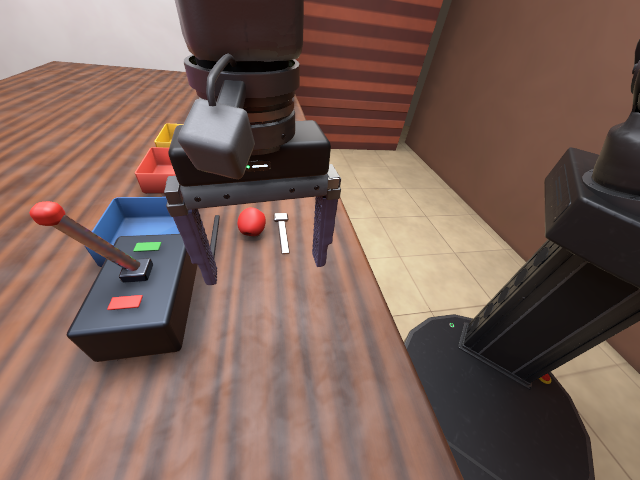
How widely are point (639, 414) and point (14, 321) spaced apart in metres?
2.018

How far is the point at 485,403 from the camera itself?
83.9 centimetres

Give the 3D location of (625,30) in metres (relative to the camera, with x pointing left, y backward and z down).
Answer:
(-1.443, -1.240, -0.990)

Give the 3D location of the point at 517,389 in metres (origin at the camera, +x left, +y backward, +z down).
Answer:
(-0.664, -0.882, 0.503)

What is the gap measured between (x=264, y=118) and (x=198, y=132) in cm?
6.5

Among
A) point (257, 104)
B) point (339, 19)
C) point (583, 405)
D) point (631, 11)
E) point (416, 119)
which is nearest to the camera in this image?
point (257, 104)

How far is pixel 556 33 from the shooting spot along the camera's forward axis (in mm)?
1522

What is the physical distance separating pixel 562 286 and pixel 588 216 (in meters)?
0.410

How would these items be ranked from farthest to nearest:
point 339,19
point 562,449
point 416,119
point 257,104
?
1. point 416,119
2. point 339,19
3. point 562,449
4. point 257,104

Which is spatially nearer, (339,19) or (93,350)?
(93,350)

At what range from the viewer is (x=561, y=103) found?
1514 millimetres

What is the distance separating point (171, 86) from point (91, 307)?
1.229m

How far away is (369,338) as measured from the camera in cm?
38.6

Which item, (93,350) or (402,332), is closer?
(93,350)

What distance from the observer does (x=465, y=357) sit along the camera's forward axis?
0.946 metres

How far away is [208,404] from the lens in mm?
303

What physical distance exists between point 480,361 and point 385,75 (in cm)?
241.3

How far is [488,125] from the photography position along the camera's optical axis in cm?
199.7

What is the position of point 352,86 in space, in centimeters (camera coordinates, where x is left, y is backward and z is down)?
(-29.7, -239.7, -140.2)

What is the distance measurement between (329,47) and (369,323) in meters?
2.457

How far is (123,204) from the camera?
0.491 metres

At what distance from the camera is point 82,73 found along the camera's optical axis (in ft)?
3.834
